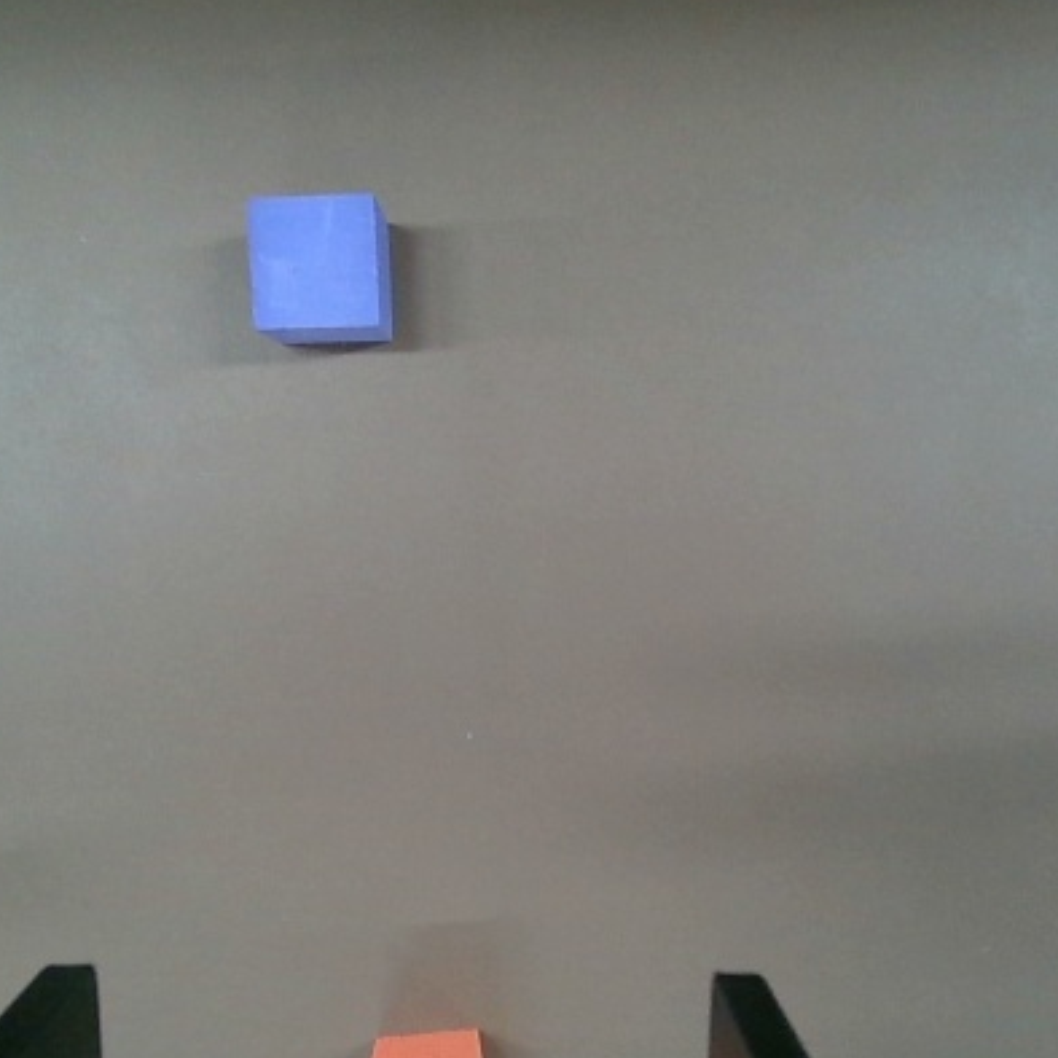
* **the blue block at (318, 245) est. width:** 2.5 inches
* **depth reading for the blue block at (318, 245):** 19.0 inches
